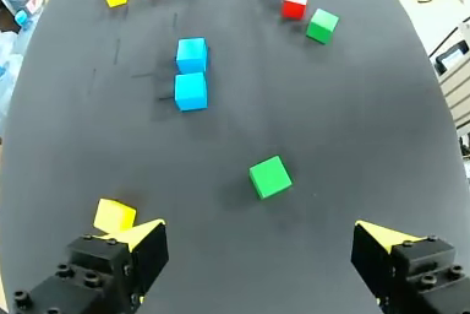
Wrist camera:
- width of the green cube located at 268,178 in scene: 3.5 centimeters
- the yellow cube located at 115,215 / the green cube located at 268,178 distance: 15.1 centimeters
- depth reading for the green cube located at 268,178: 23.1 centimeters
